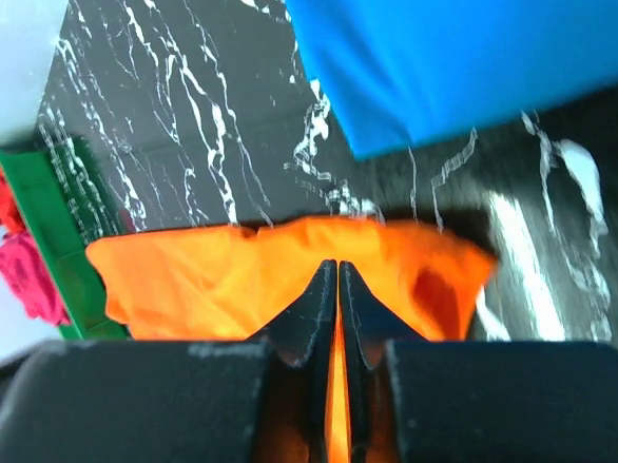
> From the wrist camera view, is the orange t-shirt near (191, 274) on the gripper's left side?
Yes.
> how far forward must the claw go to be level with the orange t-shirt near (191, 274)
12.6 centimeters.
